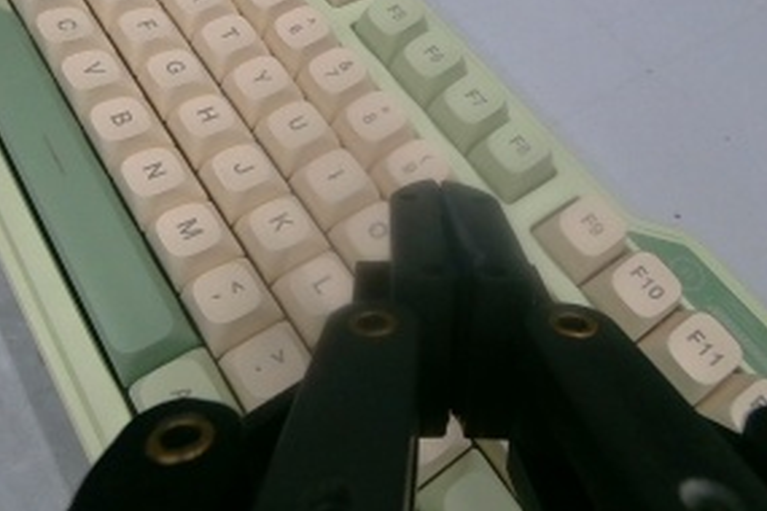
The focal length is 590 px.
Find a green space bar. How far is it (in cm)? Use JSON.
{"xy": [130, 302], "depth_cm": 12.7}
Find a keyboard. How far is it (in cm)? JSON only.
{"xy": [200, 82], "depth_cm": 16.0}
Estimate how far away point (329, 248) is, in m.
0.14
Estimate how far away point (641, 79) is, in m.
0.24
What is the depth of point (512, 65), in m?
0.23
